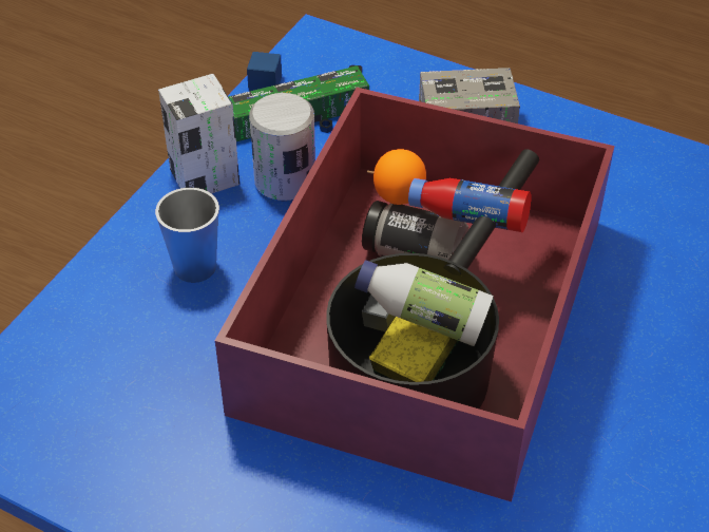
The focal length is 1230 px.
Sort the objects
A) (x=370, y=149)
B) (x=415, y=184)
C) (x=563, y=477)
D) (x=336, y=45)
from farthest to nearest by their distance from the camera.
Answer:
(x=336, y=45) → (x=370, y=149) → (x=415, y=184) → (x=563, y=477)

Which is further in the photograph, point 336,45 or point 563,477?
point 336,45

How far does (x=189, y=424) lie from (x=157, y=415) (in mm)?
35

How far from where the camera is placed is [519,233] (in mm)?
1422

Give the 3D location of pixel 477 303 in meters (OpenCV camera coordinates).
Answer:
(0.119, 0.036, 1.192)

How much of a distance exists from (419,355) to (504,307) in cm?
14.7

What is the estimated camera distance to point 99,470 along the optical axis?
1205mm

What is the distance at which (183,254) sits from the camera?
133.3 cm

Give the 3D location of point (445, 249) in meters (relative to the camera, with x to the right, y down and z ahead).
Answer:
(0.099, -0.018, 1.336)

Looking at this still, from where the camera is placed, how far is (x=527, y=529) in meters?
1.16

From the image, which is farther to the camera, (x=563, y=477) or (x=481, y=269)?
(x=481, y=269)

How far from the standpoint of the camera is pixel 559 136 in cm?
136.0

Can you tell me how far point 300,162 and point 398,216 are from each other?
0.14 meters

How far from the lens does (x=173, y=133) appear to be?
1407 mm

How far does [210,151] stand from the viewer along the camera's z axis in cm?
142.3

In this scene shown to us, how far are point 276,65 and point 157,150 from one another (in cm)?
140.0

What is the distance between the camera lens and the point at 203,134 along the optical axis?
55.14 inches

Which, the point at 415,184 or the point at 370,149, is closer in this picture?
the point at 415,184

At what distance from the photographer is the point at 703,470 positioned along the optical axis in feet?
3.96

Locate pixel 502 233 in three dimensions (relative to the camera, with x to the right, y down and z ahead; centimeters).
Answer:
(17.1, -3.7, 142.2)

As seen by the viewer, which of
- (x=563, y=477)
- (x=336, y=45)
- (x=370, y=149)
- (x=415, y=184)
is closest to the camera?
(x=563, y=477)

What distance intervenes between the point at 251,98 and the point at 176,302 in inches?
12.27

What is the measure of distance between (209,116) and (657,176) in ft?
1.78
